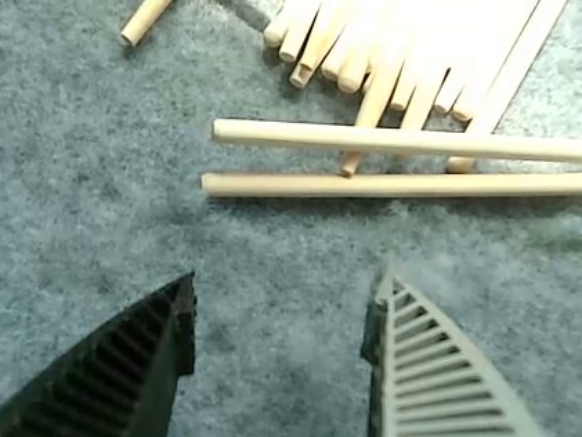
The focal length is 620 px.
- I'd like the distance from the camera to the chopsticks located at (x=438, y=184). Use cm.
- 18.8 cm or so.
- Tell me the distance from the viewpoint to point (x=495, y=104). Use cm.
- About 18.8 cm from the camera.
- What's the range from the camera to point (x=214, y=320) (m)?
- 0.185 m.
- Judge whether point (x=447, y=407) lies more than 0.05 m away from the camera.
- yes
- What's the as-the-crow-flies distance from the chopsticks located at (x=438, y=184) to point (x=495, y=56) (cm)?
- It comes to 4.1 cm.
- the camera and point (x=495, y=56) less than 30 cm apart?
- yes
